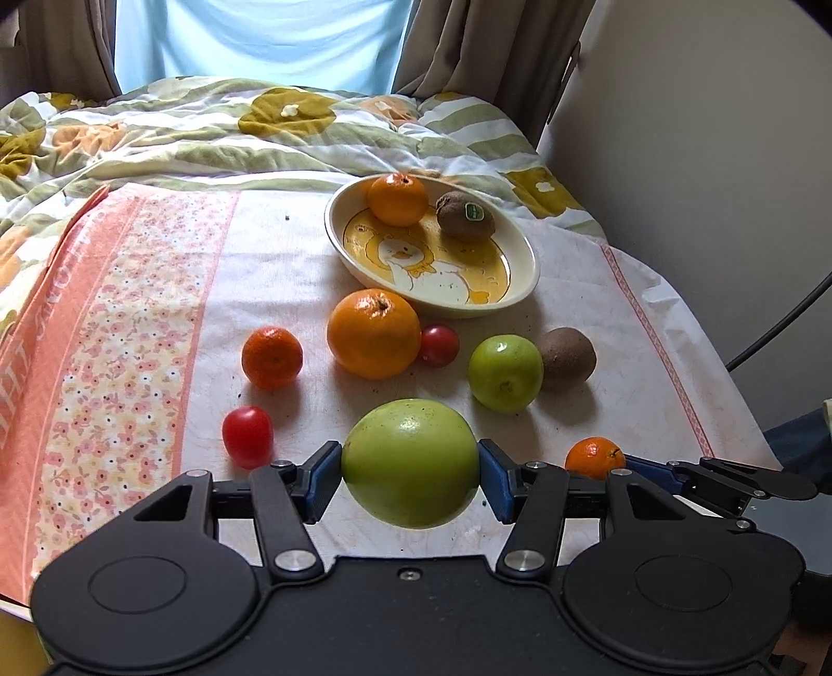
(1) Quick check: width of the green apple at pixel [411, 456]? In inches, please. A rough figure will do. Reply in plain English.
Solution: About 2 in.
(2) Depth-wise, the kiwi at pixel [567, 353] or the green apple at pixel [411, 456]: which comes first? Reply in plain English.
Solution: The green apple is closest.
